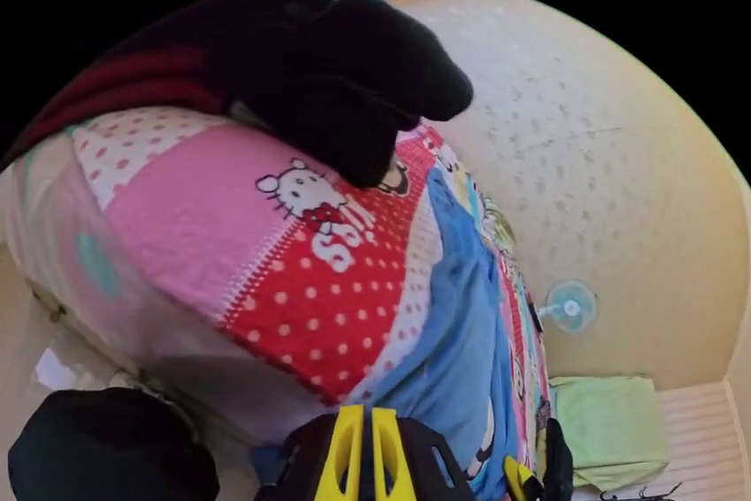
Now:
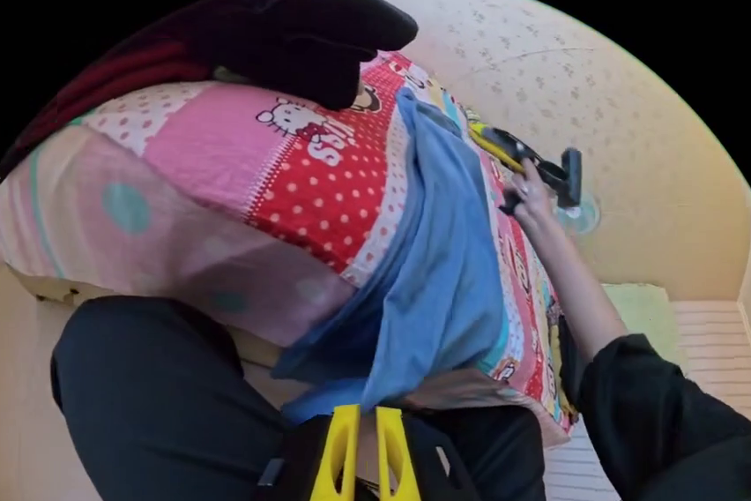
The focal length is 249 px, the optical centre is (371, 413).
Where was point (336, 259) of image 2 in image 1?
[325, 394]
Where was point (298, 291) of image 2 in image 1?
[279, 405]
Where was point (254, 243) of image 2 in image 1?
[230, 352]
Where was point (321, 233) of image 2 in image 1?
[310, 364]
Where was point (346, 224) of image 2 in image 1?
[344, 356]
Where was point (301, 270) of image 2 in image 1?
[283, 390]
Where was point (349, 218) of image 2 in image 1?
[348, 348]
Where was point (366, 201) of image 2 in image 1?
[373, 326]
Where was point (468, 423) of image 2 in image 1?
out of view
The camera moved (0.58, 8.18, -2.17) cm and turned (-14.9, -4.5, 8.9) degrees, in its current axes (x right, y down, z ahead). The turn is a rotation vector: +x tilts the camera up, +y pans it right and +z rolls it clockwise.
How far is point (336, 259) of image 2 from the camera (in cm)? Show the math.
Same point in image 1: (325, 394)
Lens distortion: too large to triangulate
Estimated depth ~ 19.9 cm
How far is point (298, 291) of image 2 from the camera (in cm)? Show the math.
Same point in image 1: (279, 405)
Lens distortion: too large to triangulate
Estimated depth ~ 25.8 cm
